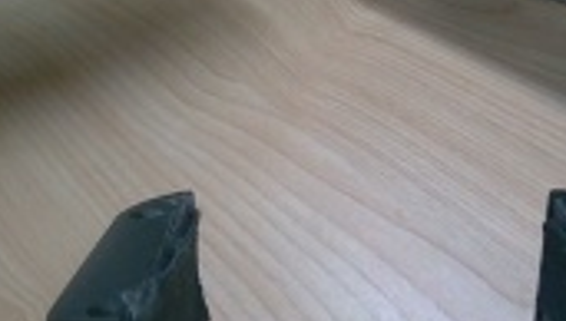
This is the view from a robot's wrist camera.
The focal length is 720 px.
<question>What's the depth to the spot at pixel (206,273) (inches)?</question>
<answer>~9.6 in</answer>
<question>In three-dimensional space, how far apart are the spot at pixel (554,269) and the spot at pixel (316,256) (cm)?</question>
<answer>~14.3 cm</answer>
